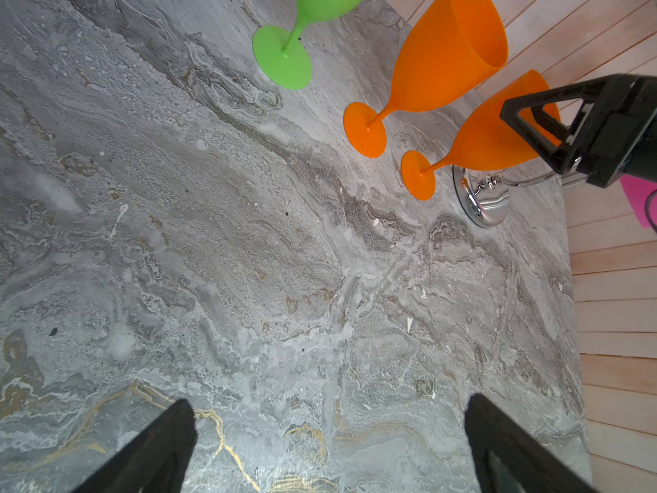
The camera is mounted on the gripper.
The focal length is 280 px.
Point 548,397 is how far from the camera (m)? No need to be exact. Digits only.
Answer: 0.51
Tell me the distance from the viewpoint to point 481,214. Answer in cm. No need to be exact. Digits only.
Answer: 48
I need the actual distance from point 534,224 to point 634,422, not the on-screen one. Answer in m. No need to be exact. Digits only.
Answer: 0.44
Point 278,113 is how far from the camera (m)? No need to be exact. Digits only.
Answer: 0.32
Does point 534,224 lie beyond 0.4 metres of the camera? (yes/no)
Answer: yes
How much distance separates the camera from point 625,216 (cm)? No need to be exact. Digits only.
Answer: 68
